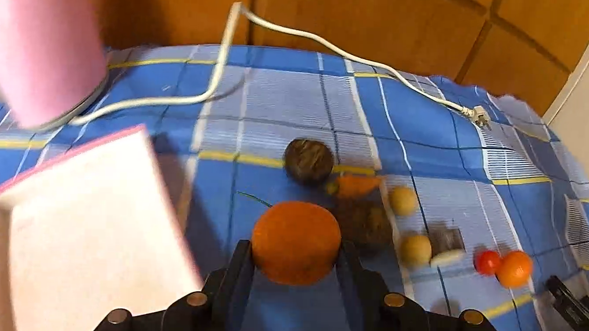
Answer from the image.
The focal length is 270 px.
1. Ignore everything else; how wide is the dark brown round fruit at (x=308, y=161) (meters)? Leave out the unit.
0.043
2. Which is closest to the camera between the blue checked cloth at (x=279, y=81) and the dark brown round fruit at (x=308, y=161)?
dark brown round fruit
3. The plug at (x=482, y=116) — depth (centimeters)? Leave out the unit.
33.6
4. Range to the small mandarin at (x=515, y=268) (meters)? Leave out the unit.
0.177
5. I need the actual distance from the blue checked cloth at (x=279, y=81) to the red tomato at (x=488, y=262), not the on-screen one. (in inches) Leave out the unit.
11.8
